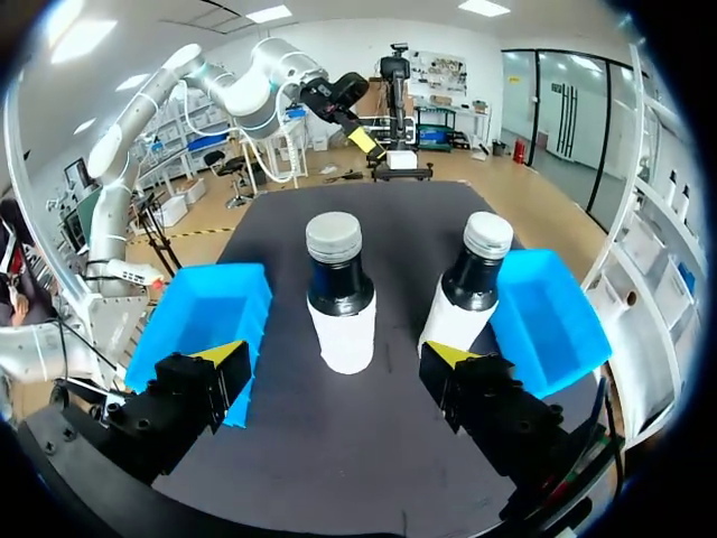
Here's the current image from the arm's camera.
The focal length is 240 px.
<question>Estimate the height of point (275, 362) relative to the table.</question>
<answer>around 0.0 inches</answer>
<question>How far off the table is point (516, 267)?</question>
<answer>around 1.8 inches</answer>
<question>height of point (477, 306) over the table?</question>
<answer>around 5.2 inches</answer>
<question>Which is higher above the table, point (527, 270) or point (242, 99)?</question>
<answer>point (242, 99)</answer>
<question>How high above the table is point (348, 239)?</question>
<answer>around 7.6 inches</answer>
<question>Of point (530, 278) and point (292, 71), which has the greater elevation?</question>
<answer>point (292, 71)</answer>
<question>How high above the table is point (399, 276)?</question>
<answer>around 0.0 inches</answer>
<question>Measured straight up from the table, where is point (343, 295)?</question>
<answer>around 5.7 inches</answer>
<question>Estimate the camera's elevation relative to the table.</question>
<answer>around 11.3 inches</answer>
